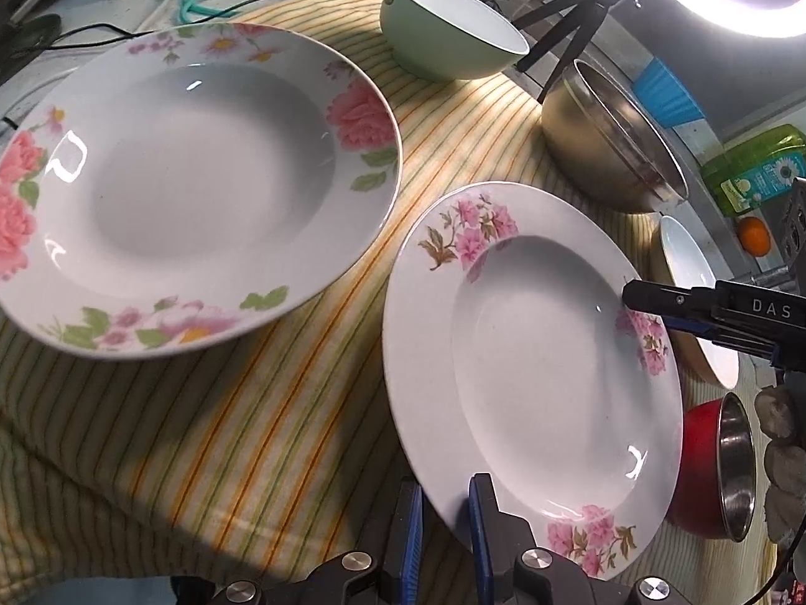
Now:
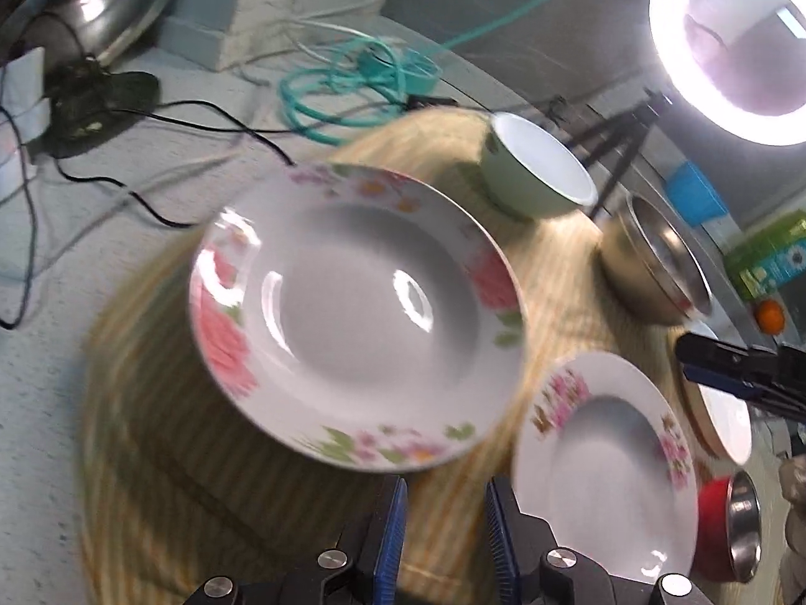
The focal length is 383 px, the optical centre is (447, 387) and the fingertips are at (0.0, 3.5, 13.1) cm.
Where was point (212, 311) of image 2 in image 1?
[7, 198]
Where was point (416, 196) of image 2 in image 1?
[276, 44]
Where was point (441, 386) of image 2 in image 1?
[269, 245]
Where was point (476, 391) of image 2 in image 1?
[311, 245]
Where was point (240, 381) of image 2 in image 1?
[10, 266]
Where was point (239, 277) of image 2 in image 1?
[50, 160]
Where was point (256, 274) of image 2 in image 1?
[70, 154]
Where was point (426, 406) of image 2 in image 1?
[240, 270]
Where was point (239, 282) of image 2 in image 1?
[48, 165]
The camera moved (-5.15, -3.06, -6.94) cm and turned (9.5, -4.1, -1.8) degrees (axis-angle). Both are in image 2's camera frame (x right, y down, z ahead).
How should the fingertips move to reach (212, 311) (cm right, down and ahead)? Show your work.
Same point in image 1: (7, 198)
Lens distortion: too large to triangulate
Depth: about 13.9 cm
Right of the camera: about -10.0 cm
Down from the camera: about -3.2 cm
Offset = (right, down, depth) - fingertips = (-10.0, -3.2, 13.9) - (0.0, 3.5, 13.1) = (-10.0, -6.7, 0.8) cm
If I closed now, would that point be between the fingertips? no
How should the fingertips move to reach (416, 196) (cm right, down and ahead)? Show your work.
Same point in image 1: (276, 44)
Lens distortion: too large to triangulate
Depth: about 21.6 cm
Right of the camera: about -1.9 cm
Down from the camera: about -11.9 cm
Offset = (right, down, depth) - fingertips = (-1.9, -11.9, 21.6) - (0.0, 3.5, 13.1) = (-1.9, -15.4, 8.5) cm
If I closed now, would that point be between the fingertips? no
